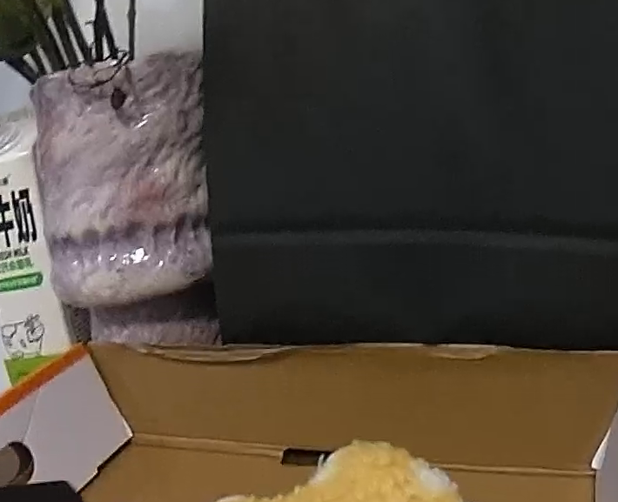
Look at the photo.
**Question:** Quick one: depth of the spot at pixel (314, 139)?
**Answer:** It's about 33.1 cm away.

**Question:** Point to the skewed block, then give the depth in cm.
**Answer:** I can't spot any skewed block.

